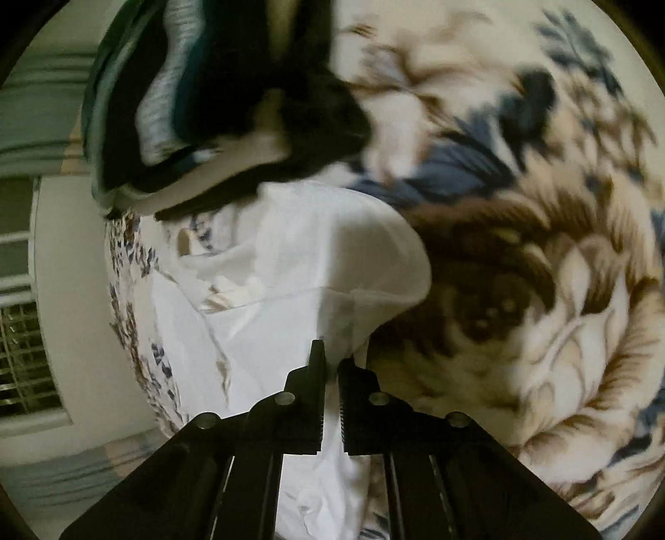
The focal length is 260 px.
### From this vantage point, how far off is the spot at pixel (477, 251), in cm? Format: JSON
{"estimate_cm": 11.0}

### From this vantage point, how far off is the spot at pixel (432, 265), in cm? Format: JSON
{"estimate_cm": 12.5}

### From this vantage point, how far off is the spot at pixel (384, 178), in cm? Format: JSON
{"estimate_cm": 13.5}

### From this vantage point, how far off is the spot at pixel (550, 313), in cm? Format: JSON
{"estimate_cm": 8.9}

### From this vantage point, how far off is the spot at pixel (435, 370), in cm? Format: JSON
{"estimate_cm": 12.7}

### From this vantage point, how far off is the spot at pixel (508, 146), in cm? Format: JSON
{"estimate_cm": 9.1}

